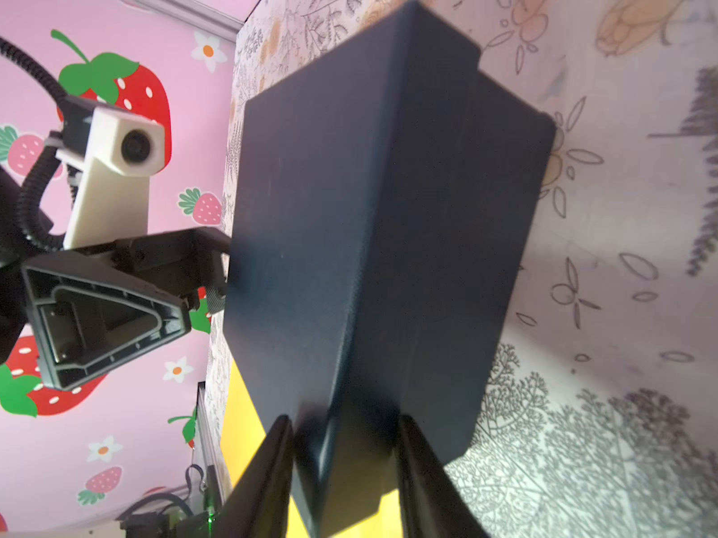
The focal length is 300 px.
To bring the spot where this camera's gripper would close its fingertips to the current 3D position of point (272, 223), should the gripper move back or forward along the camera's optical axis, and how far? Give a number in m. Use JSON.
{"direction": "forward", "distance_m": 0.031}

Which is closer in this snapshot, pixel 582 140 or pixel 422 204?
pixel 422 204

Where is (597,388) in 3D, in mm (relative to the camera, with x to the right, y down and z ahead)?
(74, 35, 98)

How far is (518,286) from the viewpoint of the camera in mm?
119

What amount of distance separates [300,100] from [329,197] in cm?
4.5

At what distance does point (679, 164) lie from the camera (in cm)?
8.5

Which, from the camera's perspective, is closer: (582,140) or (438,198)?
(438,198)

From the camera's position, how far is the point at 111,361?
0.14m

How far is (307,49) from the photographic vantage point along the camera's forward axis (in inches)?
11.13

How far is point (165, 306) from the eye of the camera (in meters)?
0.14

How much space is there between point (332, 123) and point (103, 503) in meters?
0.99

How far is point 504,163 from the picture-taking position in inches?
3.88

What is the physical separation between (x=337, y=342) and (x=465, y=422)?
3.09 inches

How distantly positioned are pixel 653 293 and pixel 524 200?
43mm

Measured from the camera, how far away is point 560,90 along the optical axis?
0.11 meters

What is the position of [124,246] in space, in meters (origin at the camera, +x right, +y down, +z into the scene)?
(-0.130, -0.011, 0.160)

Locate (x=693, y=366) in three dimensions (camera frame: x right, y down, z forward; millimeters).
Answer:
(86, 23, 82)

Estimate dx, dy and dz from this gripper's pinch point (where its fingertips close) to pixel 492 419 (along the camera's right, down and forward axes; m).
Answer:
(0.058, 0.008, 0.030)

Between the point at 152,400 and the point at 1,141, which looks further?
the point at 152,400

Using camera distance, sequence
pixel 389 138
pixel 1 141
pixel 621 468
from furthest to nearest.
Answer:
1. pixel 1 141
2. pixel 621 468
3. pixel 389 138

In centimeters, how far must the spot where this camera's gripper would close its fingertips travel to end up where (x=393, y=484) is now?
2.2

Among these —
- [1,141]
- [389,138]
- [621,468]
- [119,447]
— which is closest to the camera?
[389,138]

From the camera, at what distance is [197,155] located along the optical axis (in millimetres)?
602

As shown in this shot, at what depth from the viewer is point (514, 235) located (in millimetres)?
112

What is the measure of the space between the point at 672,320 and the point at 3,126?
767 mm

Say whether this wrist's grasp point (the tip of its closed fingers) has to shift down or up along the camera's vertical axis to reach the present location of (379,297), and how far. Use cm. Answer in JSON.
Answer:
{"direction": "up", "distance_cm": 4.2}

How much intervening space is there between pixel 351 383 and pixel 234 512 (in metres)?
0.04
